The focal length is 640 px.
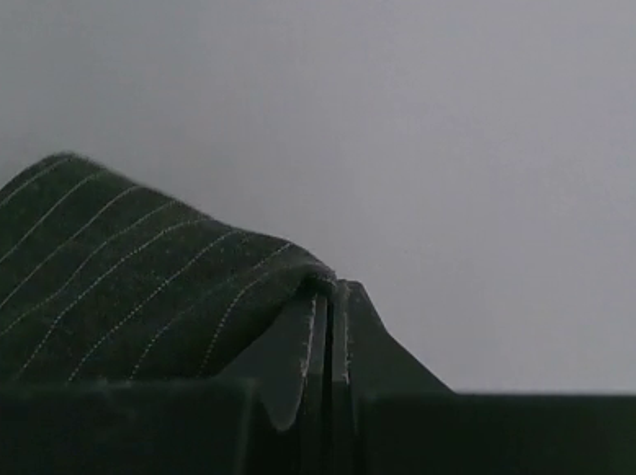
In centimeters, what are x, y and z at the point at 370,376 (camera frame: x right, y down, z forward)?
(0.7, 1.9, 8.9)

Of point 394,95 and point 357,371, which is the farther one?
point 394,95

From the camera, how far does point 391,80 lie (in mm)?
197

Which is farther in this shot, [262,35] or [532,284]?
[532,284]

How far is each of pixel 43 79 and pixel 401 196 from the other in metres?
0.124

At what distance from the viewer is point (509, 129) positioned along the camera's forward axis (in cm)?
20.5

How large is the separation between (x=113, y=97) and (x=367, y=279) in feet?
0.377

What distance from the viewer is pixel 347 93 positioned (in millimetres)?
201

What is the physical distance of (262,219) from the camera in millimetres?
238

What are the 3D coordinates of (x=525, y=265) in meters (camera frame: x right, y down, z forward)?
(0.080, 0.011, 0.242)

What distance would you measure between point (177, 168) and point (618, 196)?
154 millimetres

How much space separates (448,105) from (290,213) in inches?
2.75

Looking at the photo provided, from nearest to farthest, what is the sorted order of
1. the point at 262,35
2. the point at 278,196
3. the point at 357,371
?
the point at 357,371
the point at 262,35
the point at 278,196

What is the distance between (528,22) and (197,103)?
10.6 centimetres

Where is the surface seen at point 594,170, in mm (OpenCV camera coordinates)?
(94, -23, 212)

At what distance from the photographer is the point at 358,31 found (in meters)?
0.188

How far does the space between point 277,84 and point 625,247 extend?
141mm

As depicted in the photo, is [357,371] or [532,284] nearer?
[357,371]

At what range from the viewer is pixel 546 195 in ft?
0.723

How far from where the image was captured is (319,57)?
0.637 ft

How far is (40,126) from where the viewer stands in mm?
218

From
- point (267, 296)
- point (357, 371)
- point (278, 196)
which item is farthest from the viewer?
point (278, 196)

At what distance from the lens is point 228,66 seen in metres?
0.198
